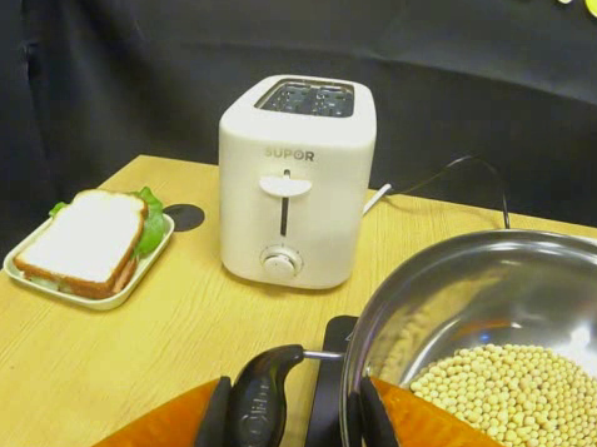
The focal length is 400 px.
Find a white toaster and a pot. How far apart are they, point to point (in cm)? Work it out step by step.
White toaster: pixel (302, 120), depth ≈ 27.9 cm
Pot: pixel (507, 287), depth ≈ 22.5 cm
Gap across the image ≈ 18.2 cm
Depth gap = 27.9 - 22.5 = 5.4 cm
Distance = √(gap across the image² + depth gap²) = √(18.2² + 5.4²) = 19.0 cm
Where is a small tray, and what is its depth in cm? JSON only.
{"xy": [35, 283], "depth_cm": 27.9}
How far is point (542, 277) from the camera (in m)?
0.221
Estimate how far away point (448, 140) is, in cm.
57.9
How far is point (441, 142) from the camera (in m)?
0.583
